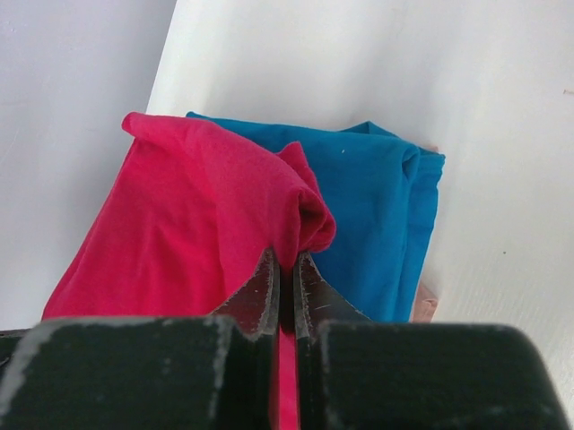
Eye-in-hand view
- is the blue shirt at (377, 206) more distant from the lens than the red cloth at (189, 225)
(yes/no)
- No.
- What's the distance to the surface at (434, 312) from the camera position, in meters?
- 0.260 m.
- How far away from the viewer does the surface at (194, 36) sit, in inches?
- 17.2 in.
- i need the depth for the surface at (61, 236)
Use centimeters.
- 46.1 cm.
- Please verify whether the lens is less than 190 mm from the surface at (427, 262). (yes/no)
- No.
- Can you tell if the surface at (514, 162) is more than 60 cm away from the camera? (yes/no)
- No.
